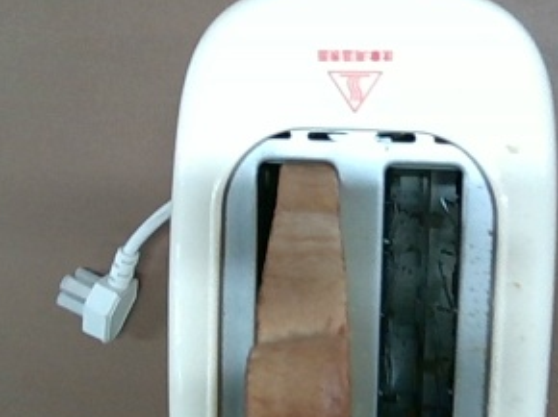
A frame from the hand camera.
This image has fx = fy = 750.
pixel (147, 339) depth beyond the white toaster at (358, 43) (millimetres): 198
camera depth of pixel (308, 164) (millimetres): 242
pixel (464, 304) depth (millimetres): 240
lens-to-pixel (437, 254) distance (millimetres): 243
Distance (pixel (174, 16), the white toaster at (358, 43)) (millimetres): 199
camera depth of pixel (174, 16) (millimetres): 405
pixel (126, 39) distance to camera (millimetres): 411
